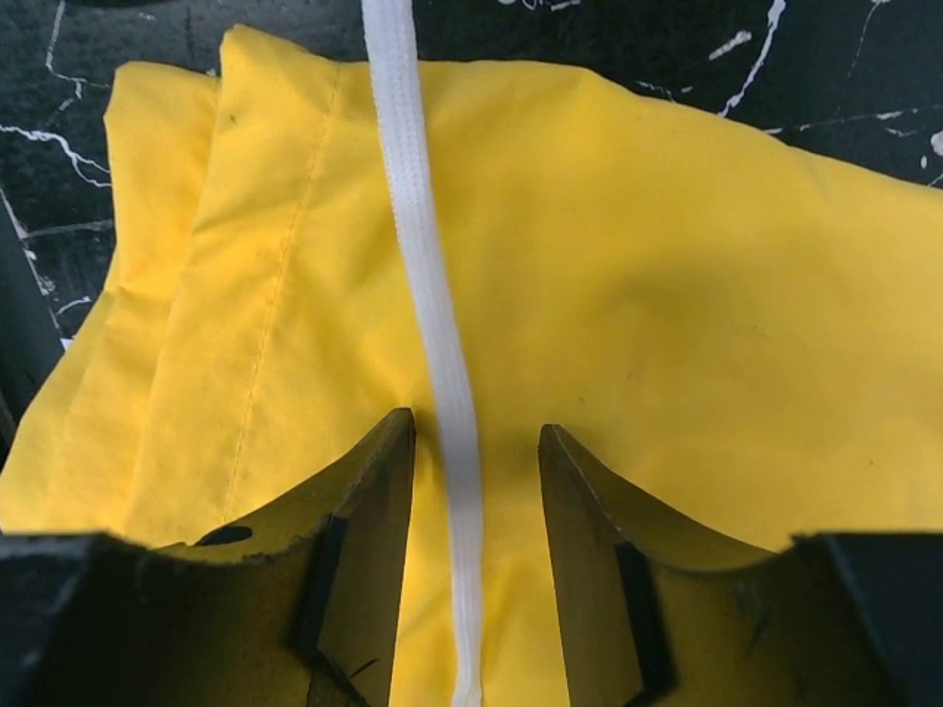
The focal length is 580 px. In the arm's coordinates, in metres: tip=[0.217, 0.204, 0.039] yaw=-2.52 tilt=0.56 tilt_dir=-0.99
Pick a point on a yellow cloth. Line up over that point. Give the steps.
Yellow cloth: at (688, 290)
Spot straight below the gripper: (470, 434)
Error right in the image ≈ 0.052 m
Error up in the image ≈ 0.037 m
Image right, in the arm's axes = (cos(yaw), sin(yaw)) = (cos(-2.52), sin(-2.52)) = (-0.813, -0.582)
Image up, in the arm's axes = (-sin(yaw), cos(yaw)) = (0.582, -0.813)
Move = error right × image right + error up × image up = 0.052 × (-0.813, -0.582) + 0.037 × (0.582, -0.813) = (-0.021, -0.060) m
Target = tip + move = (0.217, 0.204) + (-0.021, -0.060) = (0.196, 0.144) m
Length of the move = √((-0.021)² + (-0.060)²) = 0.064 m
Lined up already (within 0.02 m)? 0.064 ≥ 0.02, so no
